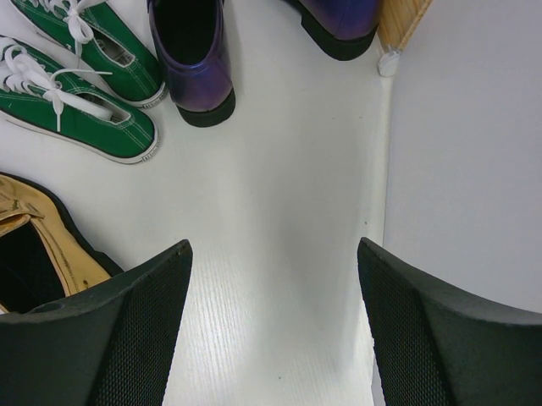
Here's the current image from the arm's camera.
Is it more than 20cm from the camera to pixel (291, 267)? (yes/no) yes
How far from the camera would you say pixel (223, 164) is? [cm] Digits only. 40.7
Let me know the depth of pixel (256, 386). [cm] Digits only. 36.4
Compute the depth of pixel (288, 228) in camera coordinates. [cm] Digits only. 39.6
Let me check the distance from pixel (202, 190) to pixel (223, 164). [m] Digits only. 0.041
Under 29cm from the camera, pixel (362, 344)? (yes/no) no
